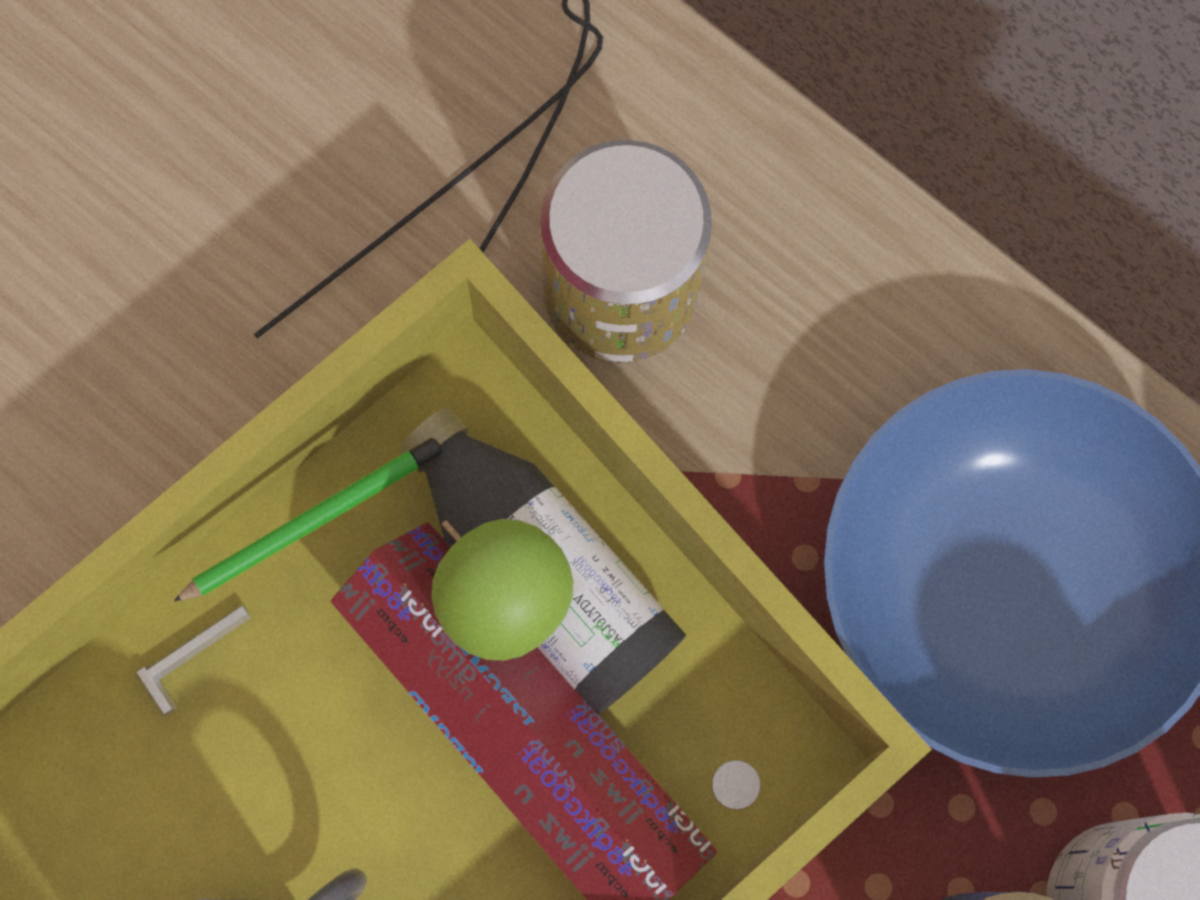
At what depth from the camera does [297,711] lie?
97.4 centimetres

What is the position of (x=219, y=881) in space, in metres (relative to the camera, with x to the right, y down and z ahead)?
(-0.171, 0.194, 0.958)

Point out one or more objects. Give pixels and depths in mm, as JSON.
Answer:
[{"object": "pen", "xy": [311, 519], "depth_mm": 931}, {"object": "bottle", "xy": [605, 591], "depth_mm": 935}]

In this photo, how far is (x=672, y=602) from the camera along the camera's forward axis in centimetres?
98.7

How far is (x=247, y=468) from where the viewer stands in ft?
3.070

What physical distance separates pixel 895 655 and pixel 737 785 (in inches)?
3.67

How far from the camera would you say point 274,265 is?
3.350 ft

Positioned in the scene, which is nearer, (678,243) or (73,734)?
(678,243)

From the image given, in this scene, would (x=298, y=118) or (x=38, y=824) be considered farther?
(x=298, y=118)

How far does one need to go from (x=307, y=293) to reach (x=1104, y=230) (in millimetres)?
644

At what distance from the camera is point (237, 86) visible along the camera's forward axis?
3.411ft

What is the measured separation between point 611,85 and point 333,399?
0.221 metres

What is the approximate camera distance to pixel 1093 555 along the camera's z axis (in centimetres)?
99.3

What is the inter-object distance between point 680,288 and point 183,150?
27.4cm

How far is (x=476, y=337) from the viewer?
101.2 centimetres

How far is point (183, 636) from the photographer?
3.217 ft

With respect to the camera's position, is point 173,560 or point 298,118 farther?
point 298,118

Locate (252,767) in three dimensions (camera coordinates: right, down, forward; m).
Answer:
(-0.158, 0.144, 0.969)
